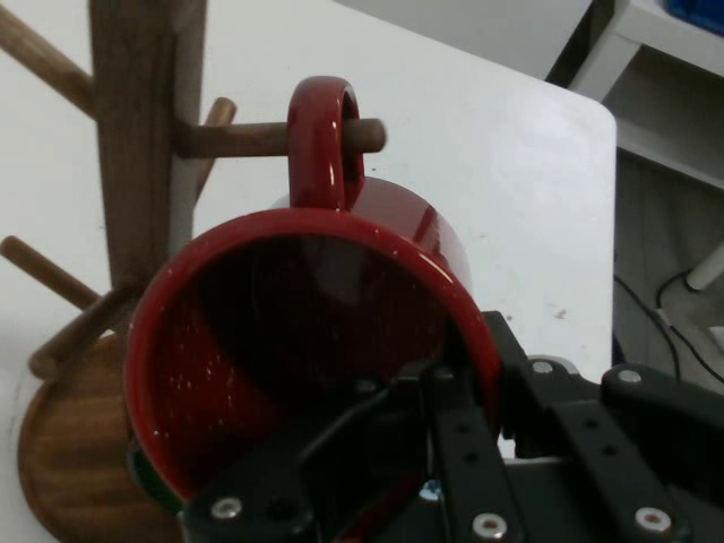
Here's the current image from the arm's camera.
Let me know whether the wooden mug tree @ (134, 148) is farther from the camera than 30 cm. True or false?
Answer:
false
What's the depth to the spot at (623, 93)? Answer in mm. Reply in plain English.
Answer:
The z-distance from the camera to the spot at (623, 93) is 1406 mm.
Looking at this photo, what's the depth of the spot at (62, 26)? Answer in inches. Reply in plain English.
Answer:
From where the picture was taken, the spot at (62, 26) is about 21.5 in away.
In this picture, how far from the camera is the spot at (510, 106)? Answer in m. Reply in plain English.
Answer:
In this image, the depth of the spot at (510, 106) is roughly 0.647 m.
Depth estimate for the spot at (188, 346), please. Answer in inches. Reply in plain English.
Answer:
From the lens, the spot at (188, 346) is about 7.6 in away.
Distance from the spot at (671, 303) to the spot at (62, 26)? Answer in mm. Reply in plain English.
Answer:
A straight line from the spot at (62, 26) to the spot at (671, 303) would be 1120 mm long.
